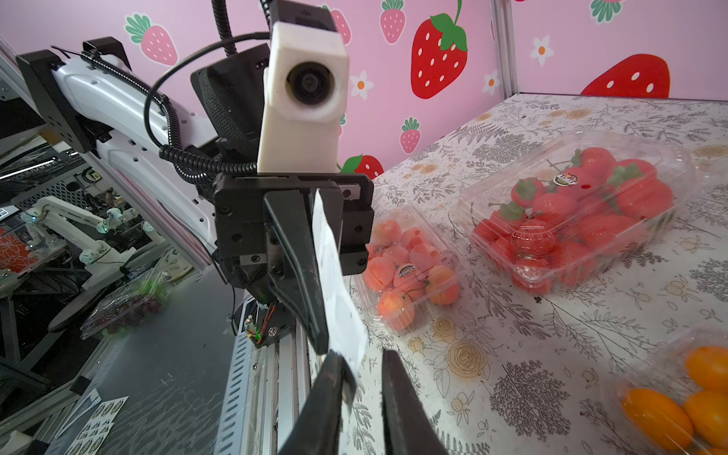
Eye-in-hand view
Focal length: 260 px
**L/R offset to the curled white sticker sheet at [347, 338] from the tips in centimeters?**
0.5 cm to the left.

